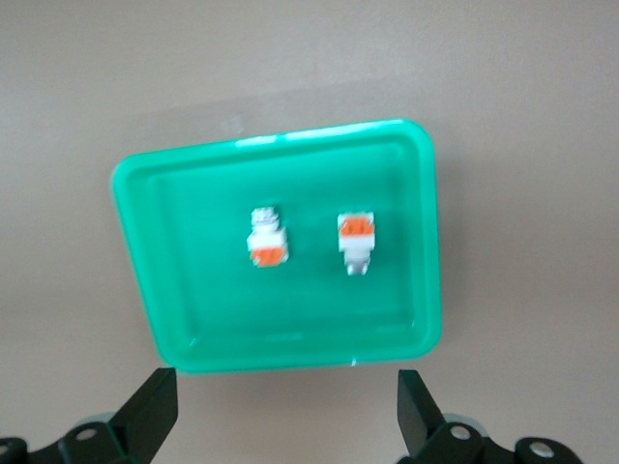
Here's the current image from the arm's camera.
Q1. How far from the camera would you say the tray @ (193, 301) is? I need it in m. Just the number.
A1. 0.455

Q2. How about the tray @ (193, 301), does it exceed 0.7 m across? True or false?
A2. False.

